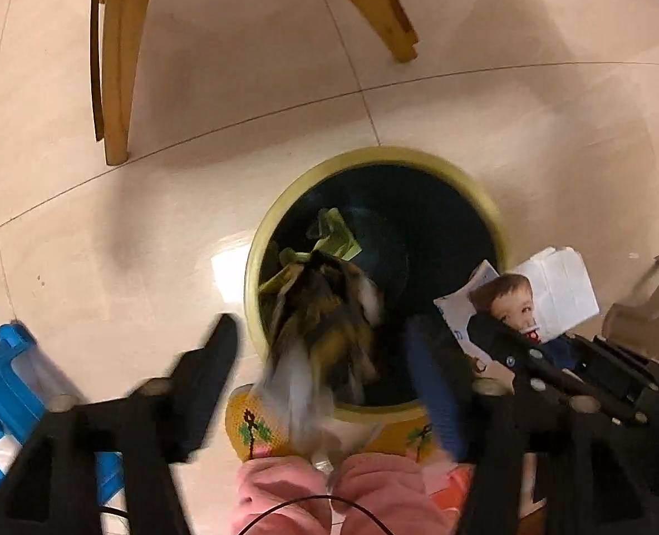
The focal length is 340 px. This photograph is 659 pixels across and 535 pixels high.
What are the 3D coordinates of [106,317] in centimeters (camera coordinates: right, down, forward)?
(-40.9, 10.2, 53.2)

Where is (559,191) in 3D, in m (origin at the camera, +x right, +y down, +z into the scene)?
(0.473, -0.145, 0.577)

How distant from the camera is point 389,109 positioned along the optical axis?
54.5 cm

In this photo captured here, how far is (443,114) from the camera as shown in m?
0.55

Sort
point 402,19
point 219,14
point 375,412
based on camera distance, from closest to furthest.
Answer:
1. point 375,412
2. point 402,19
3. point 219,14

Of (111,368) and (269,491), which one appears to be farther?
(111,368)

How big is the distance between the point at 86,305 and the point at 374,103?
646mm

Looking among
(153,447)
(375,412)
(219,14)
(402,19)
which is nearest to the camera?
(153,447)

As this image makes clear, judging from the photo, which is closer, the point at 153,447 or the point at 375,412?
the point at 153,447

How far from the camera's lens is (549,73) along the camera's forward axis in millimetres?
554

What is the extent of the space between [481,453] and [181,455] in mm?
74

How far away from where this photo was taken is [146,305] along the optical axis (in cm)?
53.9

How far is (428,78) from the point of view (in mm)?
543

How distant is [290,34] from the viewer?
0.52m

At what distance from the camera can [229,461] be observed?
565 mm

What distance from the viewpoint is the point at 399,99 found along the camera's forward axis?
54.4 cm

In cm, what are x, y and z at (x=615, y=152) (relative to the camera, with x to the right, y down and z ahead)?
(69.7, -25.5, 58.0)

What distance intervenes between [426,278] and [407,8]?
53.1 centimetres

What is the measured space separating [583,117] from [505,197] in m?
0.33

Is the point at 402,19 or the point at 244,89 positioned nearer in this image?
the point at 402,19

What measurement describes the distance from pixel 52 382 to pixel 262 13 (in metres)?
0.87

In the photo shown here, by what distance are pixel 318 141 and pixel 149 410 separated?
53.4 centimetres

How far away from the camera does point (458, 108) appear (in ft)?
1.81
